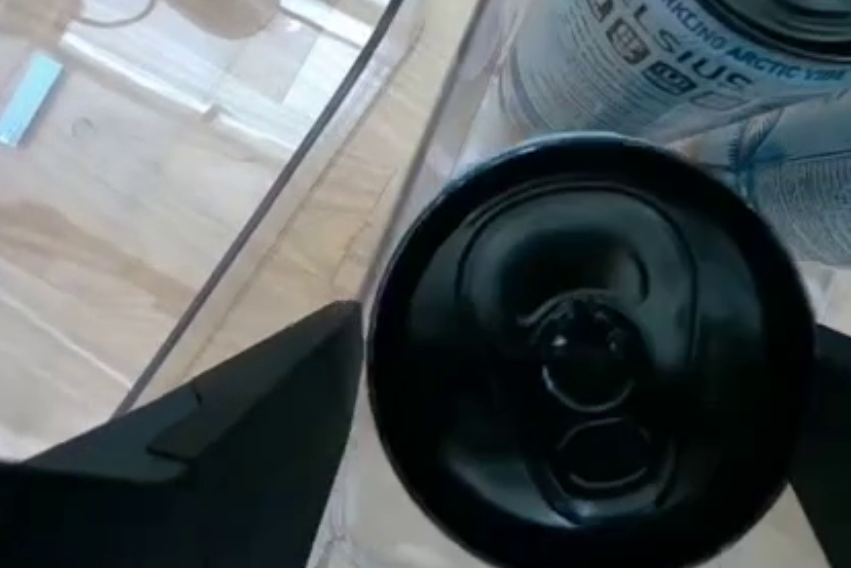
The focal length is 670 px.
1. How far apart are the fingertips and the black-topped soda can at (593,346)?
About 21 mm.
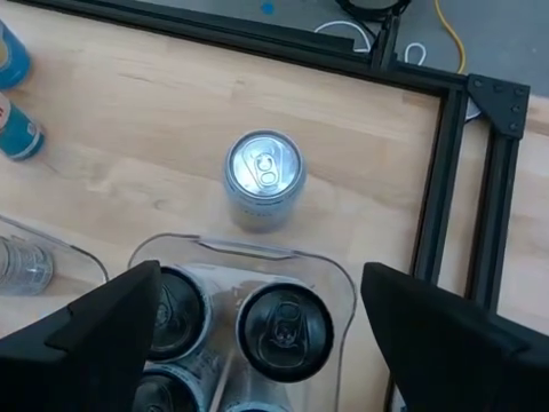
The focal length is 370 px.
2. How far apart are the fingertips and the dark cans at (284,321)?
About 116 mm.
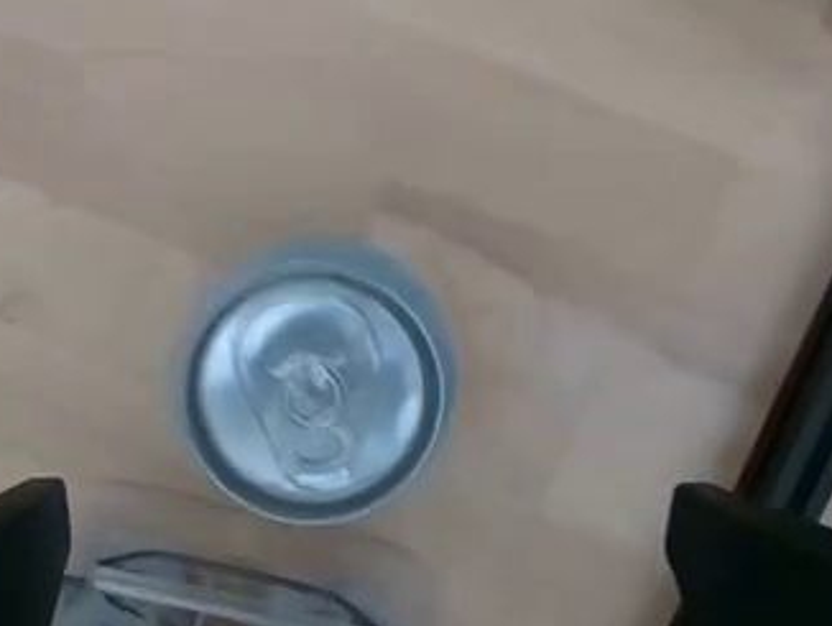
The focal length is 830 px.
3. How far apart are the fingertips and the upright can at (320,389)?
About 62 mm.
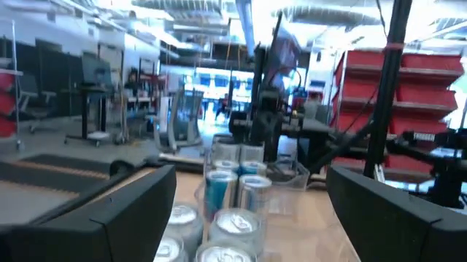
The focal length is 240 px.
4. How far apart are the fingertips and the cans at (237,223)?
About 181 mm.
